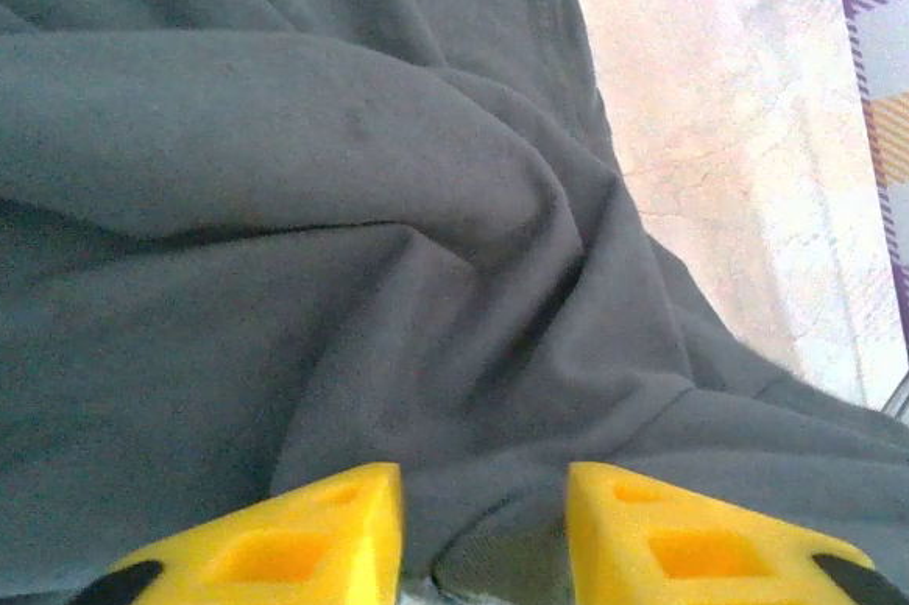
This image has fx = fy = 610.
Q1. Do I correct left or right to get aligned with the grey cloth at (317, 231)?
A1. From what I can see, left.

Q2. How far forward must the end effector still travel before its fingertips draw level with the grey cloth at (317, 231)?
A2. About 70 millimetres.

